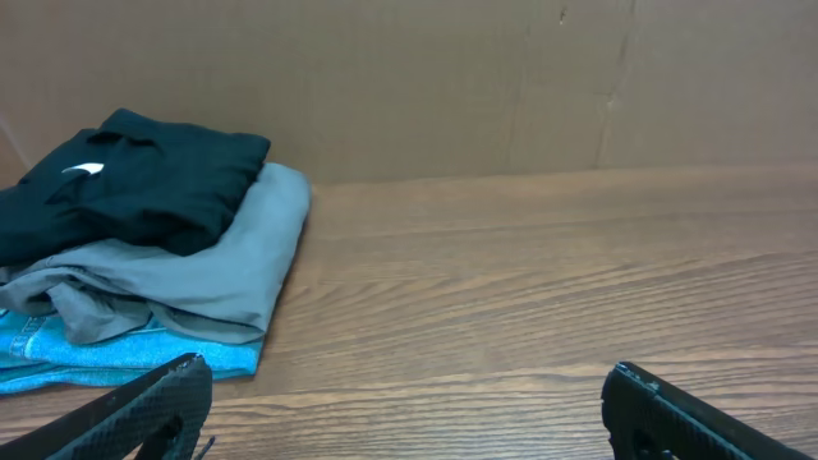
Select right or left: where is the black garment at 160,199 relative to the gripper jaws in the photo?
[A] right
[B] left
Answer: B
is the black garment at 160,199 down or up from the gray garment at 111,281 in the frame
[A] up
[B] down
Answer: A
From the gray garment at 111,281, is the gripper toward the right or left edge of the image?
[A] right
[B] left
Answer: A
